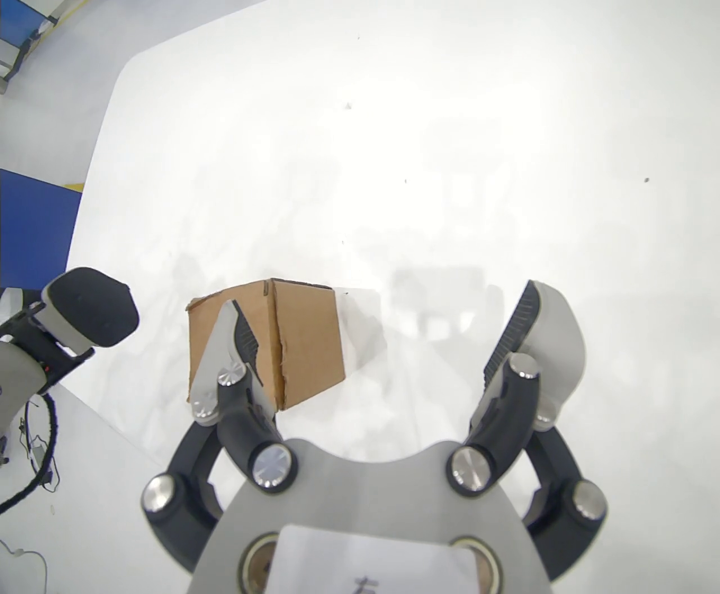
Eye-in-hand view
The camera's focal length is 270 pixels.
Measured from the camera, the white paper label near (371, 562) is 0.045 m away.
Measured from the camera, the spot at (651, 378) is 0.166 m away.
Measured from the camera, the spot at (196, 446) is 0.074 m away.
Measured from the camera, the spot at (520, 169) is 0.206 m away.
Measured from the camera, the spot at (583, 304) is 0.184 m away.
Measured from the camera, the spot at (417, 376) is 0.215 m away.
